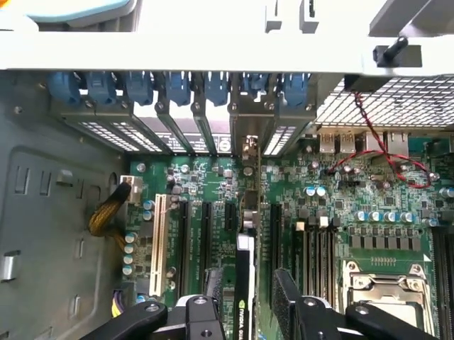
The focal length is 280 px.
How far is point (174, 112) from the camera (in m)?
0.160
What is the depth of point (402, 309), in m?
0.232
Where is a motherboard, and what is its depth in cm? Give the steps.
Position in the image: (355, 236)
Endpoints: (126, 238), (445, 238)
Size in pixels = 445 - 126 = 319 px
Actual size: about 28.2 cm
Distance = focal length * actual size / size in pixels = 280 * 28.2 / 319 = 24.8 cm
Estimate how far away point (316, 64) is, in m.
0.113
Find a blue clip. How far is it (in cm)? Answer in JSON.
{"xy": [62, 83], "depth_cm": 14.3}
